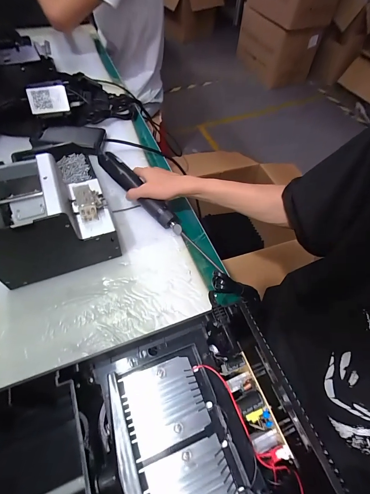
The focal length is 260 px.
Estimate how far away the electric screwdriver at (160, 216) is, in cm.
49.1
